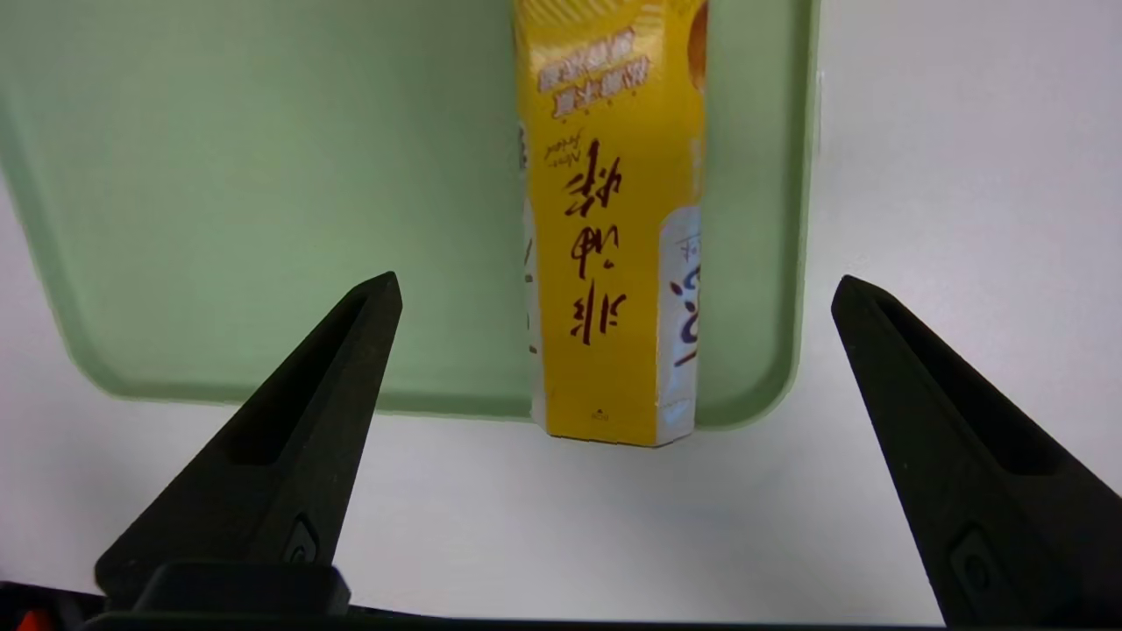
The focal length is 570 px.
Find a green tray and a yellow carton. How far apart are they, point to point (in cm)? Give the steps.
Green tray: pixel (259, 145), depth ~ 26.4 cm
Yellow carton: pixel (609, 51), depth ~ 16.2 cm
Gap across the image ~ 15.6 cm
Depth gap = 26.4 - 16.2 = 10.2 cm
Total distance = sqrt(gap across the image**2 + depth gap**2) = sqrt(15.6**2 + 10.2**2) = 18.6 cm
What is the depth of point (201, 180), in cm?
27.7
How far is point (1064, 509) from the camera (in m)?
0.066
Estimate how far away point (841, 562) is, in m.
0.264
